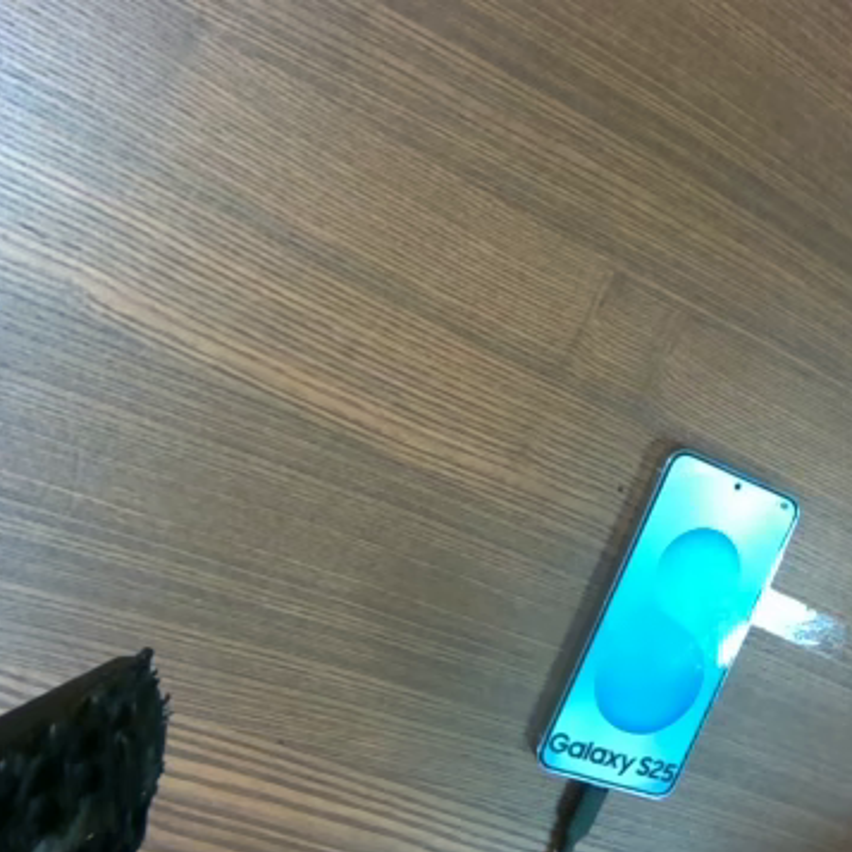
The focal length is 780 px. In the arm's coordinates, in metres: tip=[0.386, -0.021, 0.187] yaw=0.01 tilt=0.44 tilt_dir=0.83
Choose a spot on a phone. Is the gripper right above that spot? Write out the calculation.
Phone: at (674, 624)
Going straight down, the gripper lands at: (366, 450)
Offset right in the picture ≈ 0.126 m
Offset up in the picture ≈ -0.080 m
Picture right, in the arm's axes = (cos(yaw), sin(yaw)) = (cos(0.01), sin(0.01)) = (1.000, 0.010)
Picture up, in the arm's axes = (-sin(yaw), cos(yaw)) = (-0.010, 1.000)
Move = offset right × picture right + offset up × picture up = 0.126 × (1.000, 0.010) + (-0.080) × (-0.010, 1.000) = (0.127, -0.079) m
New position = tip + move = (0.386, -0.021) + (0.127, -0.079) = (0.513, -0.100) m
Distance to move = √(0.127² + (-0.079)²) = 0.150 m
Lined up (within 0.02 m)? 0.150 ≥ 0.02, so no
